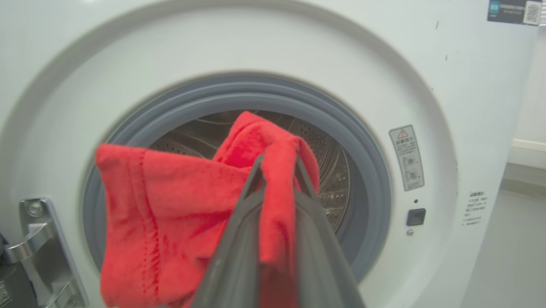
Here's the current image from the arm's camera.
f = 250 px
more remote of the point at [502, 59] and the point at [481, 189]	point at [481, 189]
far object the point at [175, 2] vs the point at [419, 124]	point at [419, 124]
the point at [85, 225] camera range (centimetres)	26
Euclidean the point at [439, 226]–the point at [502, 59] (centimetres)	20
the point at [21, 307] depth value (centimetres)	22
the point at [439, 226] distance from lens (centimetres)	31
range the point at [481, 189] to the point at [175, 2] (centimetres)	37
